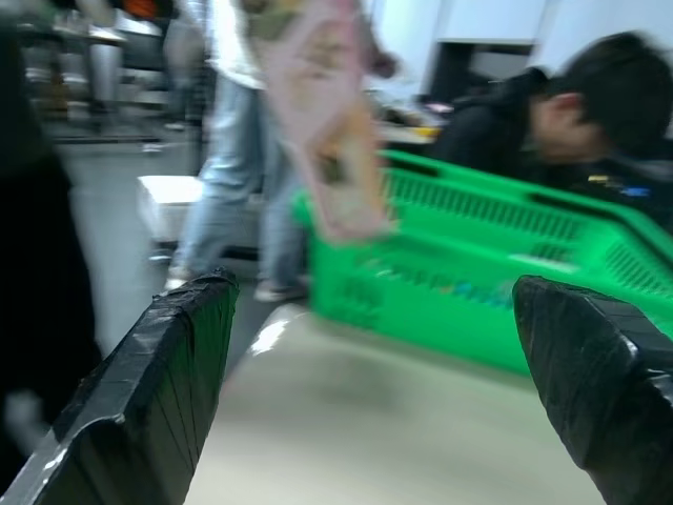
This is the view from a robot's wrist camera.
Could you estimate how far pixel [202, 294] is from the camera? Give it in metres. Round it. 0.08 metres
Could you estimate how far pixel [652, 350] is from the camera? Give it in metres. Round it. 0.06 metres
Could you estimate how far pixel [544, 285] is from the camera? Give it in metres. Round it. 0.09 metres
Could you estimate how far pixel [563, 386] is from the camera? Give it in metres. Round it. 0.08 metres
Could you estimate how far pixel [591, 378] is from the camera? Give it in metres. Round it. 0.07 metres
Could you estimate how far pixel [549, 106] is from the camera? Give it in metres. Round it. 0.92 metres
